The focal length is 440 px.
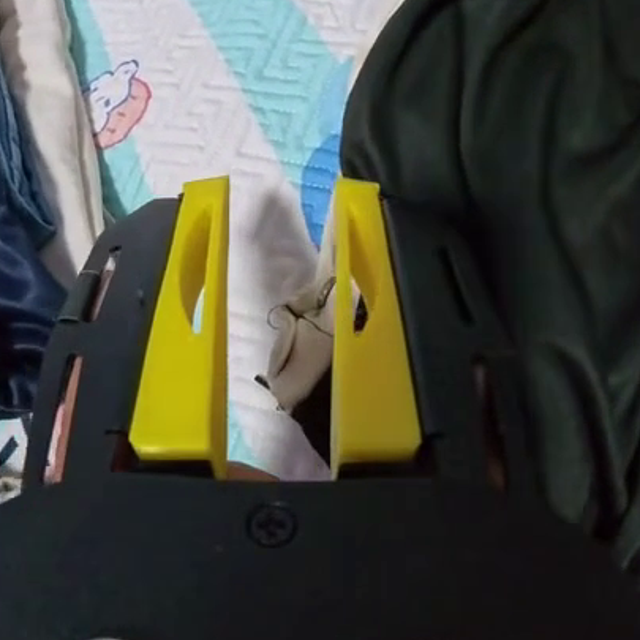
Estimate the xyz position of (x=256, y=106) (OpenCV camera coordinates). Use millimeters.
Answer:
(-42, -140, 269)

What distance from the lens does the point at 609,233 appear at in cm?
19.4

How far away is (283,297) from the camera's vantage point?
0.257 metres

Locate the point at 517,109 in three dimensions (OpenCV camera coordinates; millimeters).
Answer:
(110, -106, 209)

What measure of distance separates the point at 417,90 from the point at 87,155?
0.748 ft

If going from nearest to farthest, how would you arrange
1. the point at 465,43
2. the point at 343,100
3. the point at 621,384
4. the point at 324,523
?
the point at 324,523, the point at 621,384, the point at 465,43, the point at 343,100

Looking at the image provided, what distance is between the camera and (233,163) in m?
0.269

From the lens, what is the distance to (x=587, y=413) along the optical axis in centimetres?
17.9

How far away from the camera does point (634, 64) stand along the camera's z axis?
204 mm

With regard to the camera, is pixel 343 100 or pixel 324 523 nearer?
pixel 324 523

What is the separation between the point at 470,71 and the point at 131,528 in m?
0.250

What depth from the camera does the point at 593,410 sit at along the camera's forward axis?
177 millimetres

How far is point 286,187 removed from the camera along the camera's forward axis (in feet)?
0.859

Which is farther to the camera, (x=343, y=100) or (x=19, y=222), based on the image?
(x=343, y=100)

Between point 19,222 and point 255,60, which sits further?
point 255,60

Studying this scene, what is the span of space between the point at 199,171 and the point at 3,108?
157mm

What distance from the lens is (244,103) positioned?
27.1 cm

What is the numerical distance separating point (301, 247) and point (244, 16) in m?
0.189

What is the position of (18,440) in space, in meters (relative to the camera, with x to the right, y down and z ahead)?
(-0.196, 0.094, 0.259)

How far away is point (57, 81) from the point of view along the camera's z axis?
271mm

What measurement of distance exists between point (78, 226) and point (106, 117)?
0.107 metres

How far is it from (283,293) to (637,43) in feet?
0.902

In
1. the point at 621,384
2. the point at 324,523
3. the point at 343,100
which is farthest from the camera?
the point at 343,100
